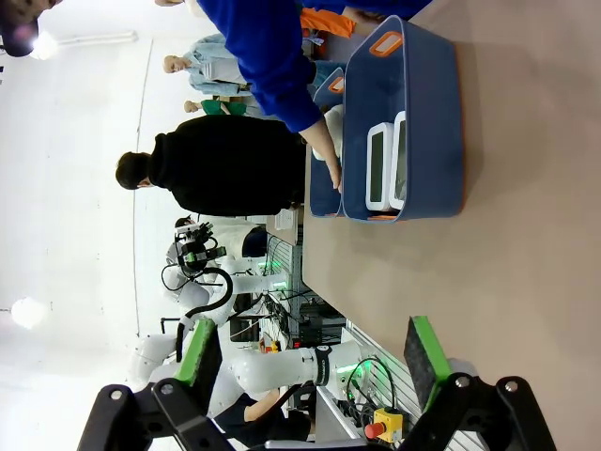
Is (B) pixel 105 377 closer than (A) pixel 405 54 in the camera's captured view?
No

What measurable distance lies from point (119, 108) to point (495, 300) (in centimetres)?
479.8

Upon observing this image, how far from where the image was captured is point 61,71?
11.630ft

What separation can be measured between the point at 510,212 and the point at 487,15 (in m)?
0.251

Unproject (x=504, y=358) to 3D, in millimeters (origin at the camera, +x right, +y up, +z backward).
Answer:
(228, -142, -316)

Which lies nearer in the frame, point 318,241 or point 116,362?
point 318,241

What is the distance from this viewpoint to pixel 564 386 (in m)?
0.228

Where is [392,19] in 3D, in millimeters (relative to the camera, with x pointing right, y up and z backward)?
(121, 281, -377)

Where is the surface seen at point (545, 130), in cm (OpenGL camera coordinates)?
(24.4, 10.2, -26.8)

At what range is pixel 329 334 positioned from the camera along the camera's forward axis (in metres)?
2.585

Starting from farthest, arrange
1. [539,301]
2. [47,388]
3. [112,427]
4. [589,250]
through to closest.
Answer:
[47,388] > [539,301] > [589,250] > [112,427]

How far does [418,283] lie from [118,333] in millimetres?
4538

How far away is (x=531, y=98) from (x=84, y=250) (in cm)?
470.8

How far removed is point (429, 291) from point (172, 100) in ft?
15.124

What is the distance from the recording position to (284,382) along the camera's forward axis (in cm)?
92.3

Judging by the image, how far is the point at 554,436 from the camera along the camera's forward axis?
222 millimetres

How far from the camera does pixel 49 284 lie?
364.3cm

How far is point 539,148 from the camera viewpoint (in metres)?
0.279

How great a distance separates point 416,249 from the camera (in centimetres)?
51.1

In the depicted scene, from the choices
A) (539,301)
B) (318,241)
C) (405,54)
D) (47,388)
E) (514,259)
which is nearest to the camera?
(539,301)

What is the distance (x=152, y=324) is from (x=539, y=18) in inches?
186.16

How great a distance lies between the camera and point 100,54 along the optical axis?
12.312 ft
